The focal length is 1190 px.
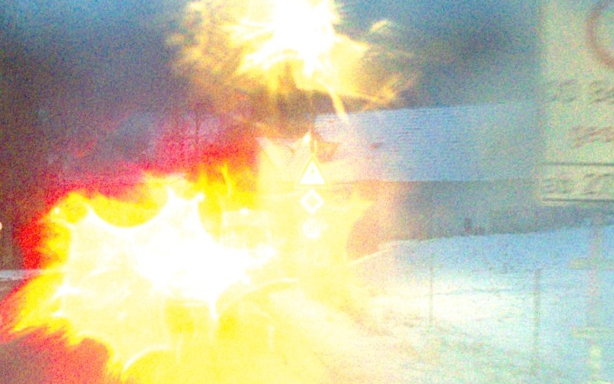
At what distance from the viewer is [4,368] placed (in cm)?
1509

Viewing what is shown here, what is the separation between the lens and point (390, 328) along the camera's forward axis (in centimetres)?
1925

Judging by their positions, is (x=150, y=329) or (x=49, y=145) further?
(x=49, y=145)

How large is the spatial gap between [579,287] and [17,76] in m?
41.2

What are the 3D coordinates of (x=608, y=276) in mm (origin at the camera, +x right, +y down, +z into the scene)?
(6984, 1879, 28276)

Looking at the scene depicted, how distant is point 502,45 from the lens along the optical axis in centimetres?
849

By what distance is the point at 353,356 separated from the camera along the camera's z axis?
15789mm

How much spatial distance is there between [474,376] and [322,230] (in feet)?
42.0

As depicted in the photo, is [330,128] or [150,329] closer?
[150,329]

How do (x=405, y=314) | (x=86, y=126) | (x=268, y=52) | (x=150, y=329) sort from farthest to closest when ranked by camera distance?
(x=86, y=126)
(x=268, y=52)
(x=405, y=314)
(x=150, y=329)

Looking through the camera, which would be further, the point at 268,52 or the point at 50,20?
the point at 50,20

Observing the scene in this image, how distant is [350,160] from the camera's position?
88.6 ft

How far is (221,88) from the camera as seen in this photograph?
1059 inches

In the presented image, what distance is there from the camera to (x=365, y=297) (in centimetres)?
2667

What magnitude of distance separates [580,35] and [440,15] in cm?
96

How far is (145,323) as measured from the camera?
2136 centimetres

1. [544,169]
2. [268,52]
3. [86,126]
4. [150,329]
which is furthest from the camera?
[86,126]

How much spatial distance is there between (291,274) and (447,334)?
8.33 m

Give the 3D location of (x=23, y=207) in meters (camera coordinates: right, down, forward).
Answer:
(-16.93, 0.91, 70.34)

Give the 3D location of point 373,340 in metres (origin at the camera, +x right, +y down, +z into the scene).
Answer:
(1.01, 2.18, 18.34)

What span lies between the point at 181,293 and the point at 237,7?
303 inches

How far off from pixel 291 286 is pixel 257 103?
158 inches

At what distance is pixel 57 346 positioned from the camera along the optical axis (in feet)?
61.3
